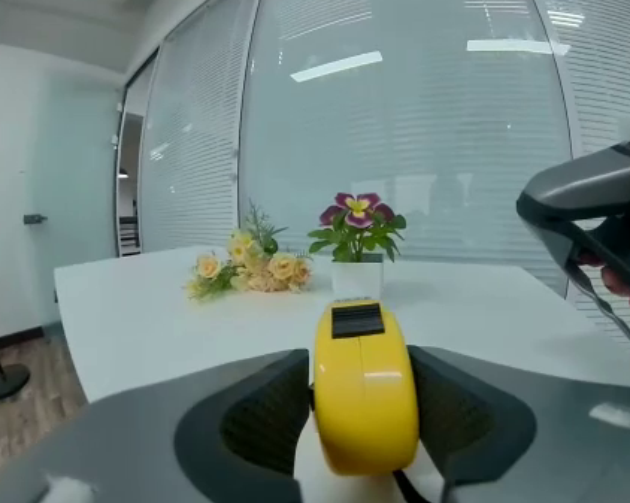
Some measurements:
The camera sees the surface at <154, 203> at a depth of 129.1 cm.
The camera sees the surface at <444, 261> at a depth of 53.1 cm.
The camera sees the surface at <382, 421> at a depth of 6.7 cm.
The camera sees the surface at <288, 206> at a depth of 76.7 cm.
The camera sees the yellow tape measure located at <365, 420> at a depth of 6.8 cm.
